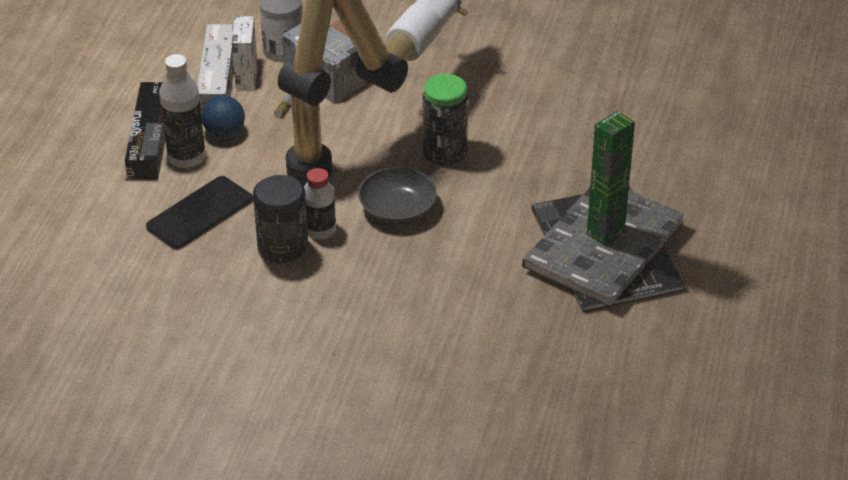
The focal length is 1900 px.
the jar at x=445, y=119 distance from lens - 9 ft
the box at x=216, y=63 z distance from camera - 10 ft
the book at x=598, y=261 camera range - 9 ft
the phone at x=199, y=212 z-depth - 9 ft
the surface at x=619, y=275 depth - 9 ft
